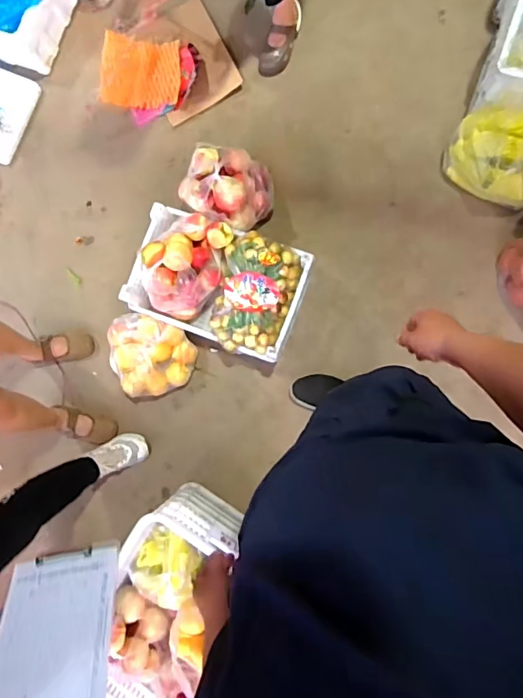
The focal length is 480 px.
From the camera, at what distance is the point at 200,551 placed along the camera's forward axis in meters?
1.049

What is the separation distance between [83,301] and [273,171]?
0.724 meters

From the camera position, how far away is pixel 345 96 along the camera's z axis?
1.438 metres

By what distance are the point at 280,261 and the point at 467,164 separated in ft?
1.854

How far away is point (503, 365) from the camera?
20.27 inches

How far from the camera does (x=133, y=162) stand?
4.841ft

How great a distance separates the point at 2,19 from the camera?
4.526ft

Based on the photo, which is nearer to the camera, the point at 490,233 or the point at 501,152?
the point at 501,152

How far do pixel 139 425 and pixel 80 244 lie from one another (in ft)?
2.000

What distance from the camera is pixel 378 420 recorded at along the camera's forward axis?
1.700 feet

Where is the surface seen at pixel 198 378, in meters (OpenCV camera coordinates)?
(-0.196, 0.091, 1.477)

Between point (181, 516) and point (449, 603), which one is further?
point (181, 516)

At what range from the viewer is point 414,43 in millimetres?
1401

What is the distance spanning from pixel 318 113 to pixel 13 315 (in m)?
1.146

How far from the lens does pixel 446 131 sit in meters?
1.389

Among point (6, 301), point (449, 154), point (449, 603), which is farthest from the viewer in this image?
point (6, 301)

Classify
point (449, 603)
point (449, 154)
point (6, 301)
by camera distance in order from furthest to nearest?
point (6, 301) → point (449, 154) → point (449, 603)

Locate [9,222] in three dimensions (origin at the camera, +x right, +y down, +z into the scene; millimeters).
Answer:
(-841, -422, 1537)

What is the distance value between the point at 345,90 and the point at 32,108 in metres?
0.996

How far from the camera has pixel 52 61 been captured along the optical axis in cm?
150.7

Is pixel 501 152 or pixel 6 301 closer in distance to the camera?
pixel 501 152

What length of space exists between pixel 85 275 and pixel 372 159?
95.9 centimetres

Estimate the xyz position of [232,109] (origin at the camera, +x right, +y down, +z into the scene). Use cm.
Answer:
(-9.2, -74.8, 146.2)
